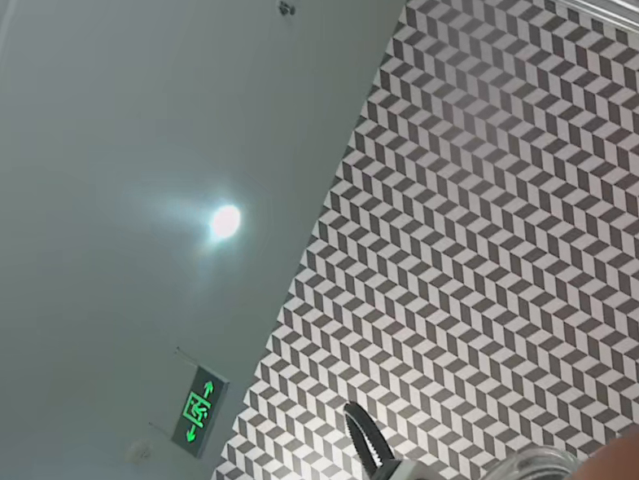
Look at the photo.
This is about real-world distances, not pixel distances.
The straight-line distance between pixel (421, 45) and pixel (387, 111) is 4.0 inches.
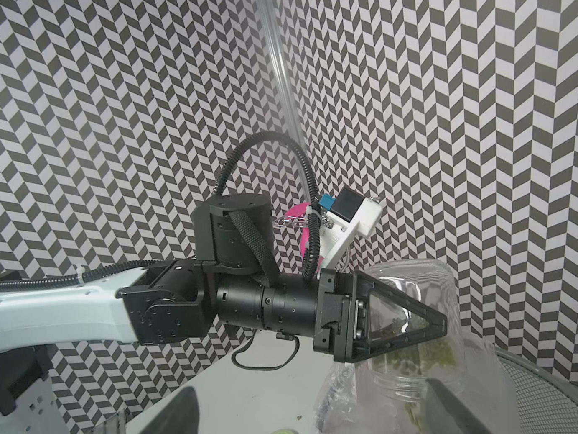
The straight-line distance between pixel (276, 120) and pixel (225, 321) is 27.1 inches.
